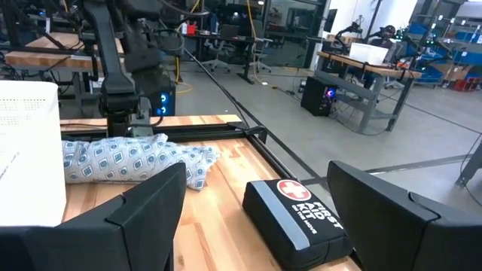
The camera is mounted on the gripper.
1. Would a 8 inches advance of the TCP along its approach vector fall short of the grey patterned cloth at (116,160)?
Yes.
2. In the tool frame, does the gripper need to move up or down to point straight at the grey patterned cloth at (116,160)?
down
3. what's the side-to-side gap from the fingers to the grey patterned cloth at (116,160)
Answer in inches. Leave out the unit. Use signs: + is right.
-10.0
